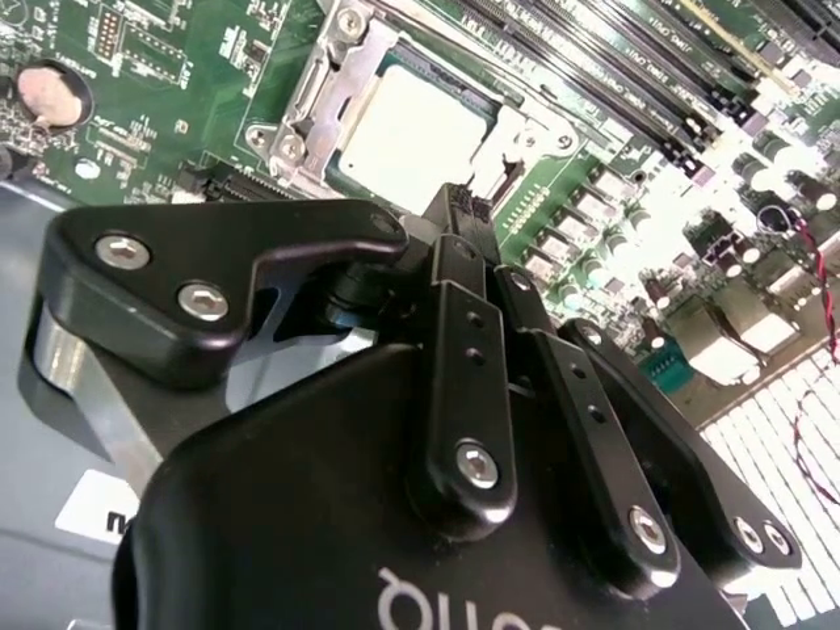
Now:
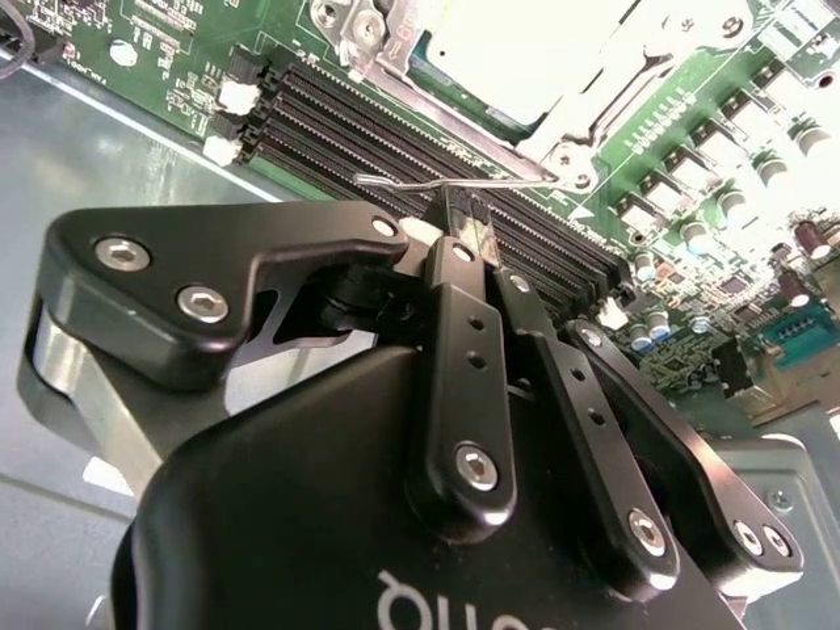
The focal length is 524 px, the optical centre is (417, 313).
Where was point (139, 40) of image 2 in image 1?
[102, 158]
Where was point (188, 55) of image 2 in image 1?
[143, 170]
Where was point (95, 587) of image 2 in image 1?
[67, 615]
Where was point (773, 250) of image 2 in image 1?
[632, 302]
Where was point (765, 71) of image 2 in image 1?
[594, 171]
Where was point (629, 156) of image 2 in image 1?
[508, 236]
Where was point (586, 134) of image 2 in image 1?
hidden
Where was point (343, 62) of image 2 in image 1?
[272, 172]
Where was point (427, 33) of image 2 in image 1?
[338, 151]
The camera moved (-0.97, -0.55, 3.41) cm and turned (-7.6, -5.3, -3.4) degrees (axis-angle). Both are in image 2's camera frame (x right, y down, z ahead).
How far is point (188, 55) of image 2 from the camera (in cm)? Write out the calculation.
In image 1: (143, 170)
Lens distortion: small
Corrected for the turn = (143, 170) rotated by (7.6, 5.3, 3.4) degrees = (202, 85)
Parallax in y = 85 - 55 = 30 px
Pixels from centre = 85 - 313 = -228 px
Depth = (focal length * move down - pixels from centre * move ahead) / parallax = (524 * (-0.55) - (-228) * 3.41) / 30 = (-288.2 - (-777.48)) / 30 = 489.28 / 30 = 16.3 cm
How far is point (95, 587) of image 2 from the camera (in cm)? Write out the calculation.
In image 1: (67, 615)
Lens distortion: small
Corrected for the turn = (67, 615) rotated by (7.6, 5.3, 3.4) degrees = (138, 498)
Parallax in y = 498 - 587 = -89 px
Pixels from centre = 498 - 313 = 185 px
Depth = (focal length * move down - pixels from centre * move ahead) / parallax = (524 * (-0.55) - 185 * 3.41) / (-89) = (-288.2 - 630.85) / (-89) = -919.05 / (-89) = 10.3 cm
